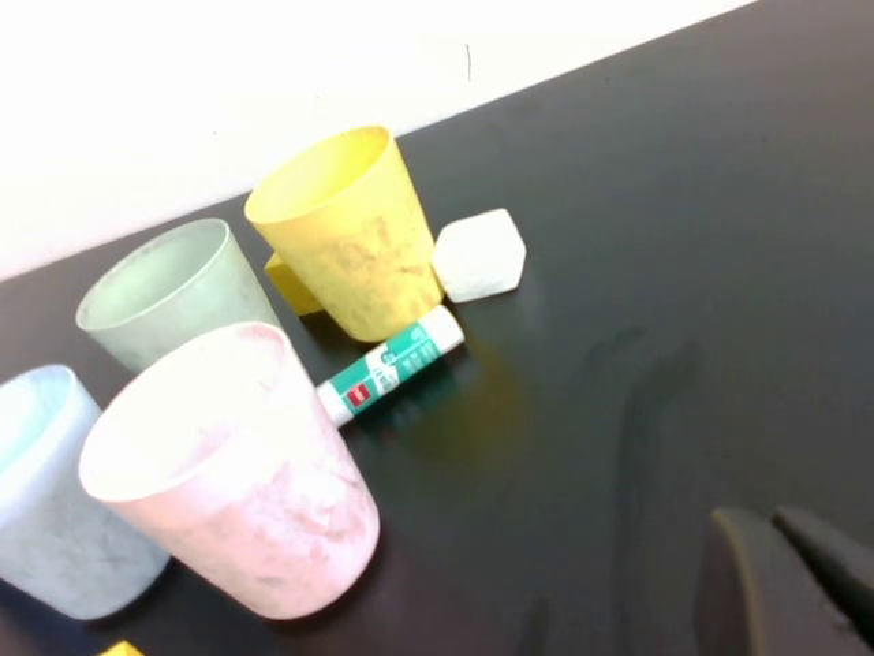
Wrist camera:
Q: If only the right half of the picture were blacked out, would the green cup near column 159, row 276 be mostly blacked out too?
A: no
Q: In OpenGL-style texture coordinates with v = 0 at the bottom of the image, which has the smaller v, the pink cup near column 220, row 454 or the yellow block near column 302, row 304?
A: the pink cup
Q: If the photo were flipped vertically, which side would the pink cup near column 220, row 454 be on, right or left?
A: left
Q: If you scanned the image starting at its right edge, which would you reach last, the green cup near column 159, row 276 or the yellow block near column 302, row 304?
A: the green cup
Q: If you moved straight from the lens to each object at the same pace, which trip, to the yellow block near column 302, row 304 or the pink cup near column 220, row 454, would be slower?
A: the yellow block
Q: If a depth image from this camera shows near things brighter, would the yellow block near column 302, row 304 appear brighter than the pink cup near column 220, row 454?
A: no
